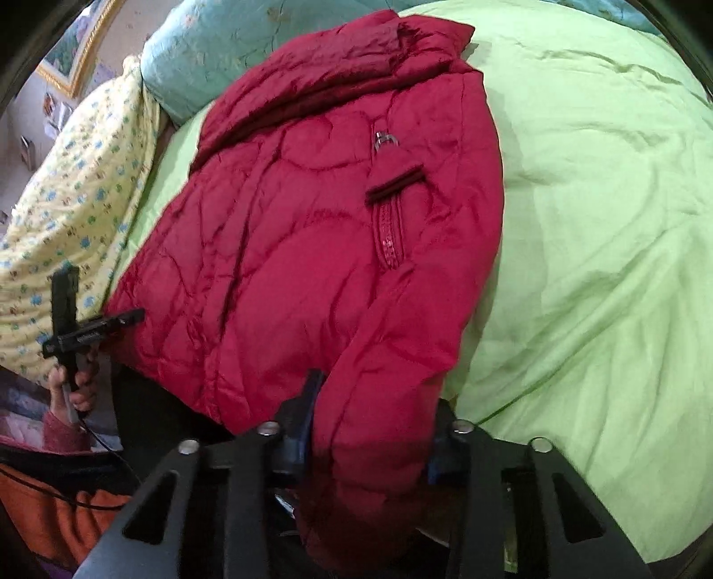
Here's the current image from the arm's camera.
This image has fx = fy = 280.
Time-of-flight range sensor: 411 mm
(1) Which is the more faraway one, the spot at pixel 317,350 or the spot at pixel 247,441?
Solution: the spot at pixel 317,350
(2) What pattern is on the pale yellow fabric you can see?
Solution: It has a print of small flowers, many of them blue.
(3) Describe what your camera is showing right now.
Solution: A red quilted jacket lies on a bed with a light green sheet, with its sleeve between my gripper's jaws, while a person's hand holds another black gripper-like device at the left.
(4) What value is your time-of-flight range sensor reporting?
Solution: 411 mm.
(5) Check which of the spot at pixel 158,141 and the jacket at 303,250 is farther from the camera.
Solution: the spot at pixel 158,141
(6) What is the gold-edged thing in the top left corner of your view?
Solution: A framed picture.
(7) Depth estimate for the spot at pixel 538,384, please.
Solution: approx. 98 mm
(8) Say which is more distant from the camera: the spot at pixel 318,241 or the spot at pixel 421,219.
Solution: the spot at pixel 318,241
